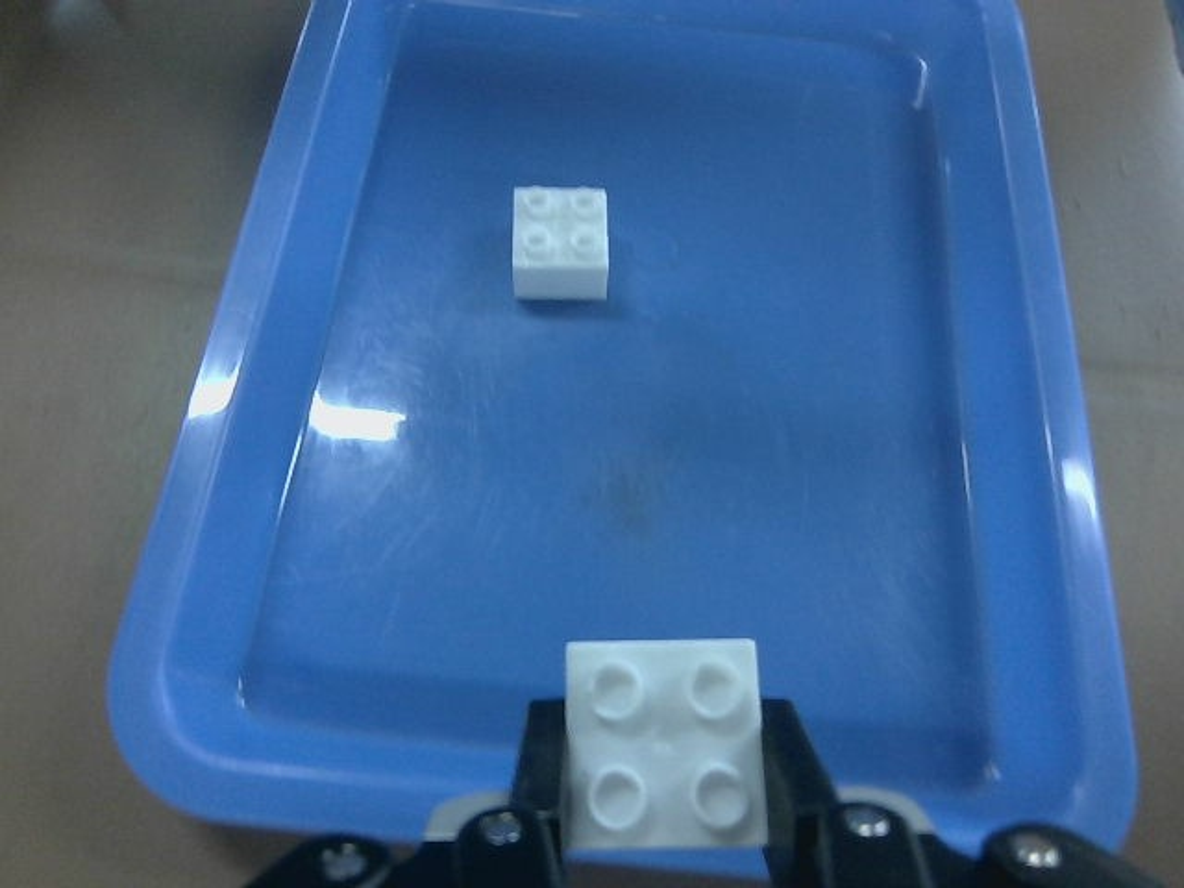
How wide does the white block seen at (663, 713) measure in inches? Answer: I'd put it at 1.2 in.
